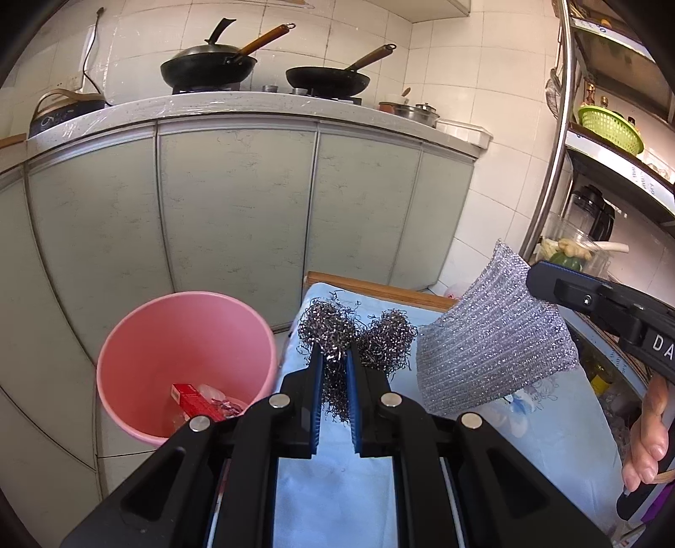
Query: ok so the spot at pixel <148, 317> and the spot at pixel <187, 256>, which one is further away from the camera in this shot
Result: the spot at pixel <187, 256>
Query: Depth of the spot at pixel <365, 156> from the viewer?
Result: about 691 millimetres
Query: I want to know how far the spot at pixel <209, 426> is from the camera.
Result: about 65 millimetres
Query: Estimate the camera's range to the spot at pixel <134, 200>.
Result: about 438 millimetres
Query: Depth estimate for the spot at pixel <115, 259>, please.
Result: about 475 millimetres
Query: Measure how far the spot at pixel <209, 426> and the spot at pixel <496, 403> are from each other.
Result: about 327 millimetres
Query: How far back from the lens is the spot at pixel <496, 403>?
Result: about 258 millimetres
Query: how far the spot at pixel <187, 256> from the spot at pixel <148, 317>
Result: about 342 millimetres
